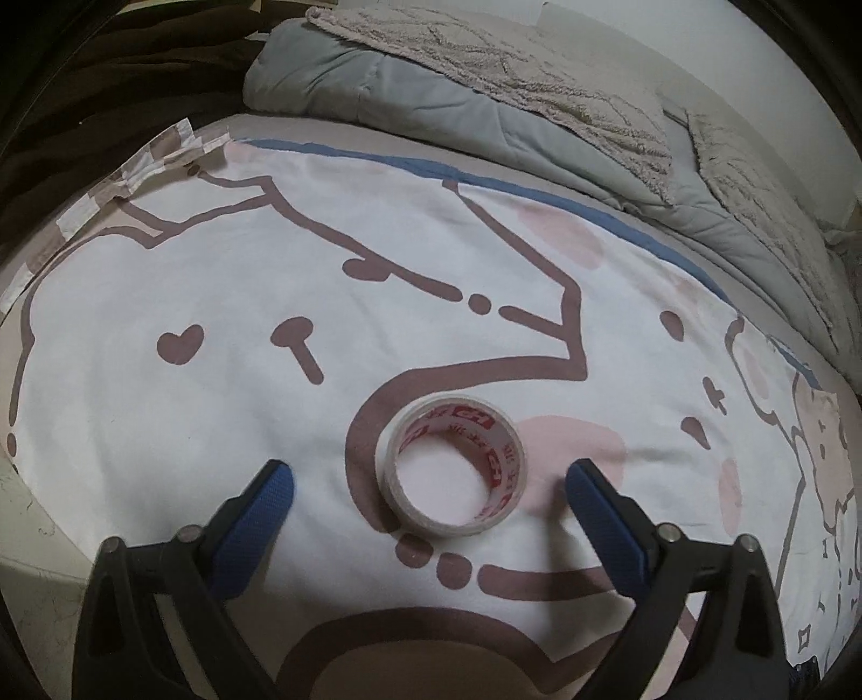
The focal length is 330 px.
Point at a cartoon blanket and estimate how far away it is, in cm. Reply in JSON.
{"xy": [268, 302], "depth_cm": 14.5}
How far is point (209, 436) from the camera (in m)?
0.102
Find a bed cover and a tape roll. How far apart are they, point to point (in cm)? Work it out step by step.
Bed cover: pixel (249, 611), depth ≈ 7.2 cm
Tape roll: pixel (465, 417), depth ≈ 11.2 cm
Difference in the image plane ≈ 9.1 cm
Depth difference = 11.2 - 7.2 = 4.0 cm
Total distance = √(difference in the image plane² + depth difference²) = √(9.1² + 4.0²) = 9.9 cm
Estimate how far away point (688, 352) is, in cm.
17.5
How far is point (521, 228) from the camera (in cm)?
19.9
